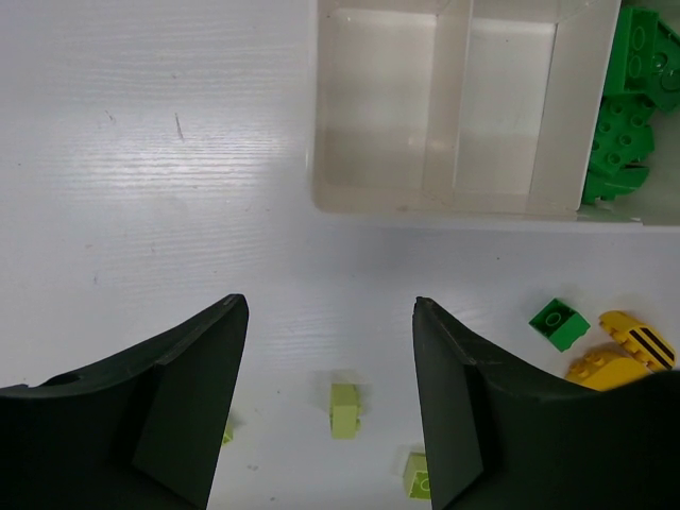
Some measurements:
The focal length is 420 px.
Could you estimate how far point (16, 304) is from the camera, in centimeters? Maybe 31.5 centimeters.
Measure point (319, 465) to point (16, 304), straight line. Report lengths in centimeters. 28.3 centimeters
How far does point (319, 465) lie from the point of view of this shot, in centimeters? Its depth is about 38.0 centimeters.
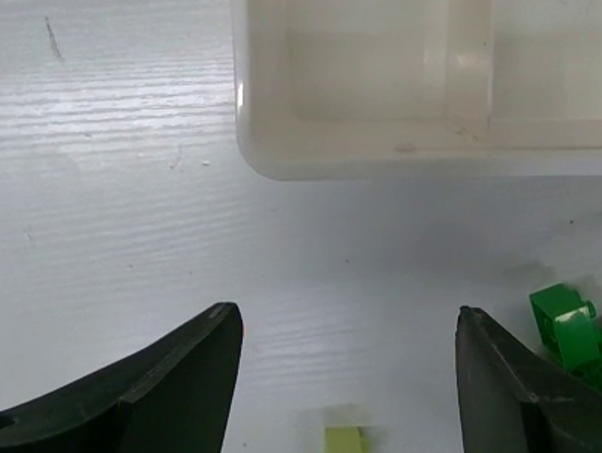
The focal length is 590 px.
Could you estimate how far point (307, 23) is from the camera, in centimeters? Maybe 27.1 centimeters.
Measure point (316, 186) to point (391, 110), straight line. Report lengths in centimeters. 5.2 centimeters
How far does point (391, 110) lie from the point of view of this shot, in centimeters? Its depth is about 28.1 centimeters.
